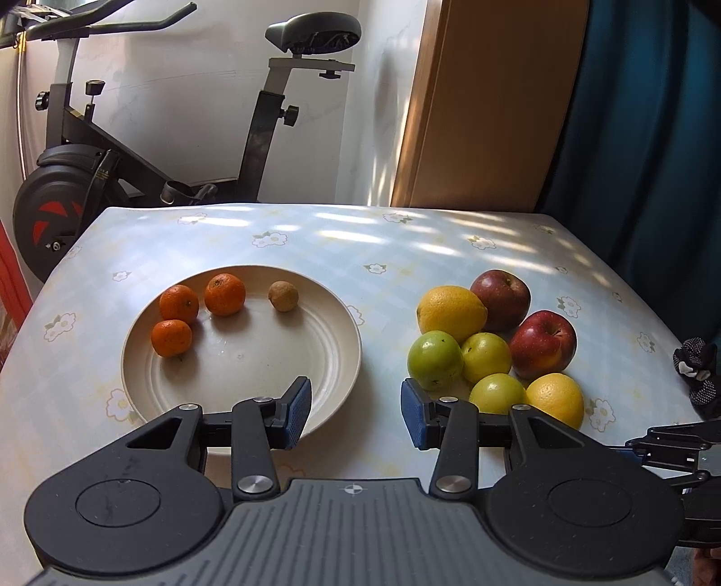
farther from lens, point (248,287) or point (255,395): Point (248,287).
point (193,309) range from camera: 271 mm.
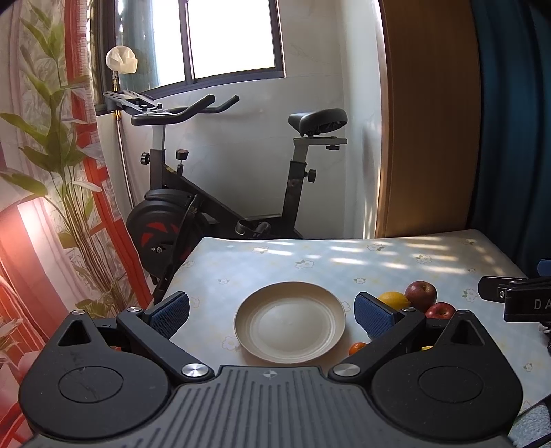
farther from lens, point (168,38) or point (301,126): Point (168,38).
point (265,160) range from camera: 1257 mm.
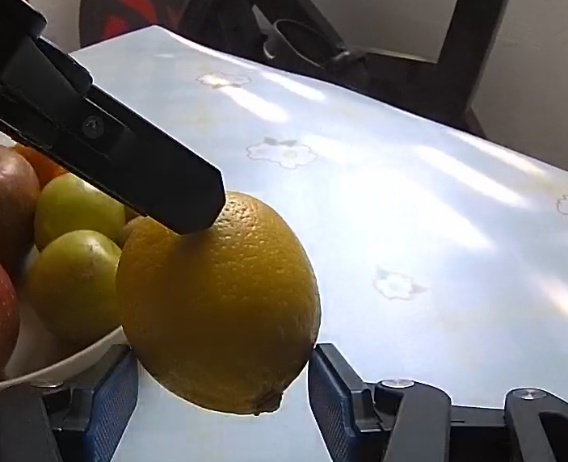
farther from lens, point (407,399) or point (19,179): Point (19,179).
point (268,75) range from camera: 507 mm.
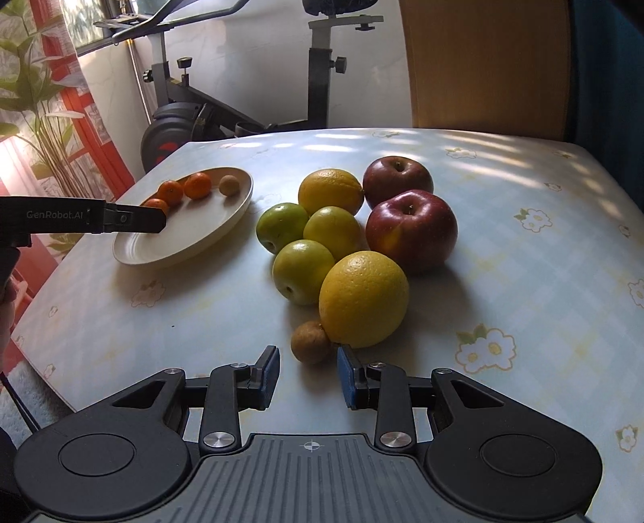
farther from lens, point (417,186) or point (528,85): Point (528,85).
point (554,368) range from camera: 150 mm.
